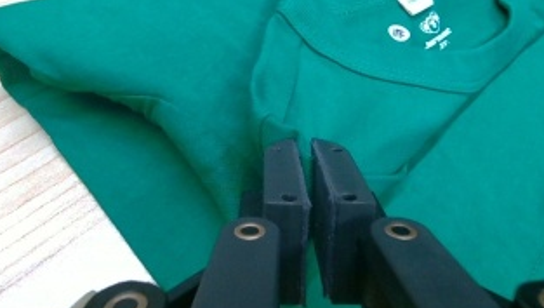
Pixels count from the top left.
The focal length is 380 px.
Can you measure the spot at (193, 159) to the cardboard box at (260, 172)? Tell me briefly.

I can't find the cardboard box in this picture.

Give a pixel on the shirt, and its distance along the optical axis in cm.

(381, 63), 17.7cm

